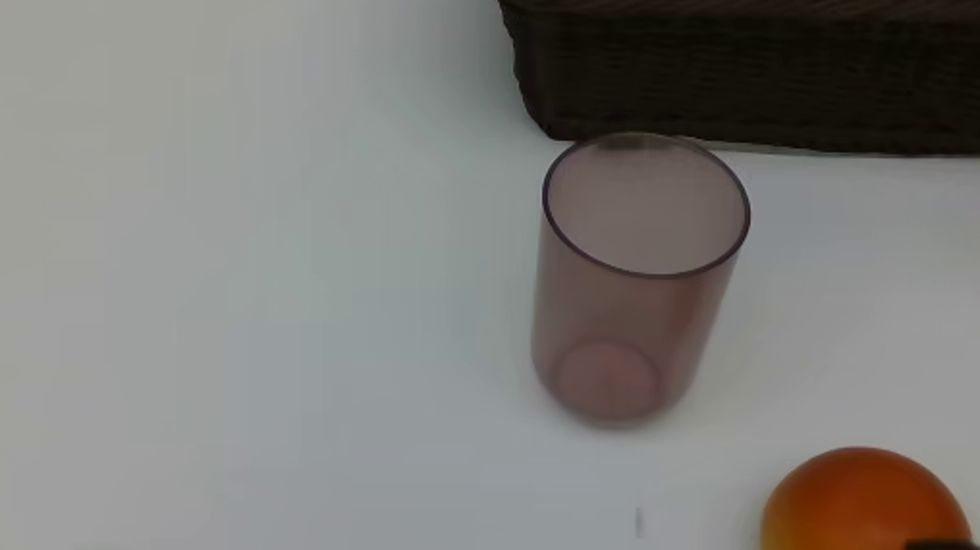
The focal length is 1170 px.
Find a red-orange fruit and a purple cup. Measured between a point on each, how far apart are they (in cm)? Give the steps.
Red-orange fruit: at (861, 545), depth ≈ 38.2 cm
Purple cup: at (633, 278), depth ≈ 37.9 cm
Offset across the image ≈ 11.3 cm
Depth offset = 38.2 - 37.9 = 0.3 cm
Total distance = sqrt(offset across the image^2 + depth offset^2) = sqrt(11.3^2 + 0.3^2) = 11.3 cm
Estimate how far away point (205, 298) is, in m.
0.492
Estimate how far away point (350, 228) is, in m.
0.521
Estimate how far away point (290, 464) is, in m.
0.441
